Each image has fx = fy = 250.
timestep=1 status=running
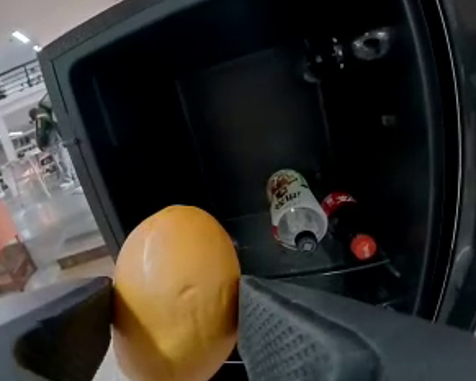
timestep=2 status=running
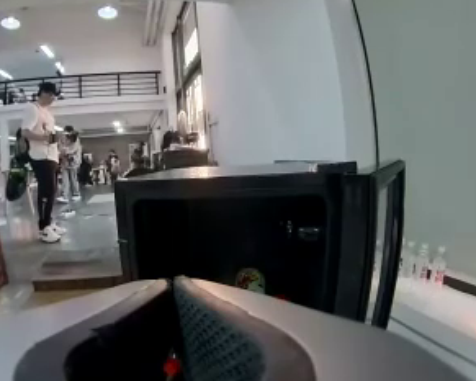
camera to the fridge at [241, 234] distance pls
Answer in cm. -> 73.6
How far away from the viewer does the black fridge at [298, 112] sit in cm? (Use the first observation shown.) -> 49.4
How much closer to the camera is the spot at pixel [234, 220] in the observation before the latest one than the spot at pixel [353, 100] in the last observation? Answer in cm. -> 77.9
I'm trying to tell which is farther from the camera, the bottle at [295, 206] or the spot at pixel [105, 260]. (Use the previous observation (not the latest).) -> spot at pixel [105, 260]
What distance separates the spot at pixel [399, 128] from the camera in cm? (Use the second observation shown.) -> 128.0
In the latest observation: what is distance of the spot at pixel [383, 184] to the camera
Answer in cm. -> 37.8
